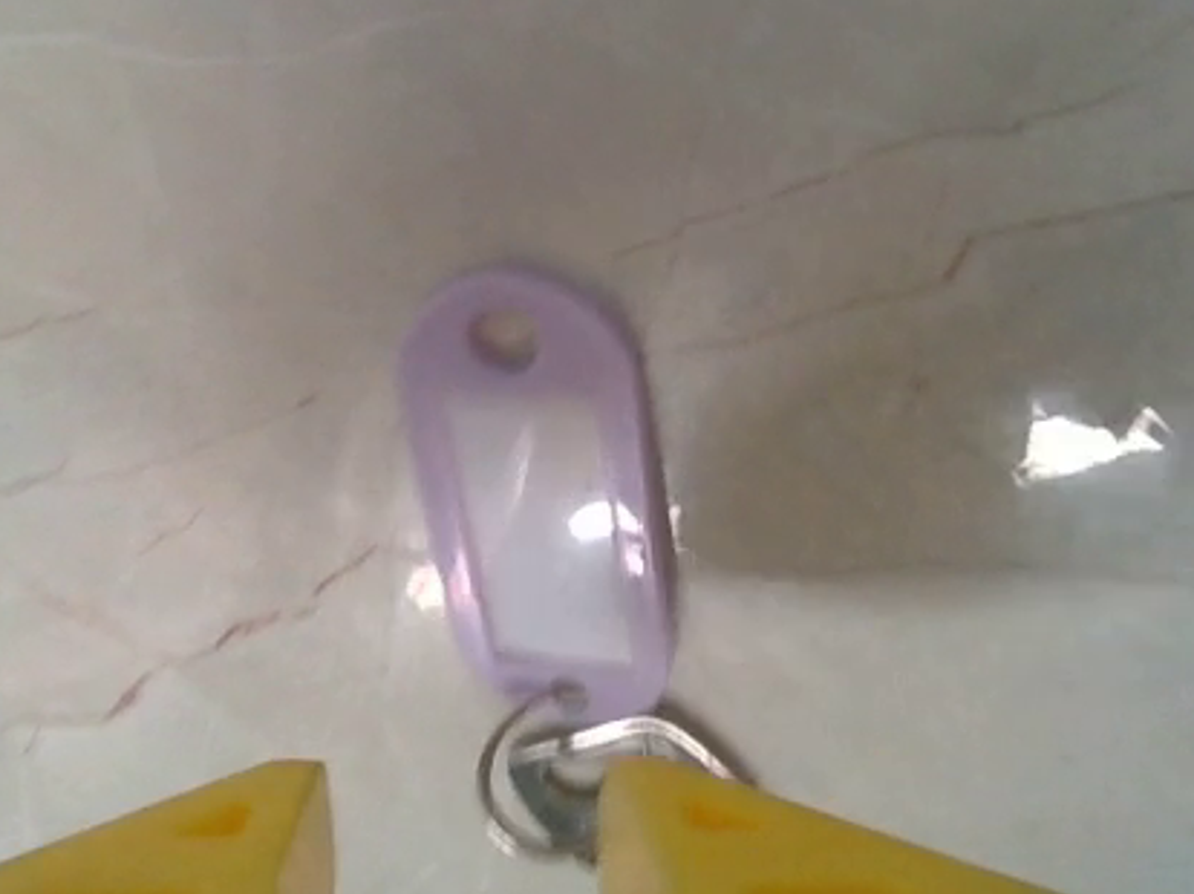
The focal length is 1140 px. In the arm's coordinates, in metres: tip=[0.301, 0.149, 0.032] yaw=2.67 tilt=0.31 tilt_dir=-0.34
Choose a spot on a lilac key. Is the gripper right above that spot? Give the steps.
Lilac key: pixel (526, 408)
Where the gripper would land: (532, 633)
Error right in the image ≈ -0.001 m
Error up in the image ≈ 0.025 m
Image right, in the arm's axes = (cos(yaw), sin(yaw)) = (cos(2.67), sin(2.67)) = (-0.891, 0.454)
Image up, in the arm's axes = (-sin(yaw), cos(yaw)) = (-0.454, -0.891)
Move = error right × image right + error up × image up = -0.001 × (-0.891, 0.454) + 0.025 × (-0.454, -0.891) = (-0.010, -0.023) m
New position = tip + move = (0.301, 0.149) + (-0.010, -0.023) = (0.291, 0.126) m
Length of the move = √((-0.010)² + (-0.023)²) = 0.025 m
Lined up (within 0.02 m)? 0.025 ≥ 0.02, so no
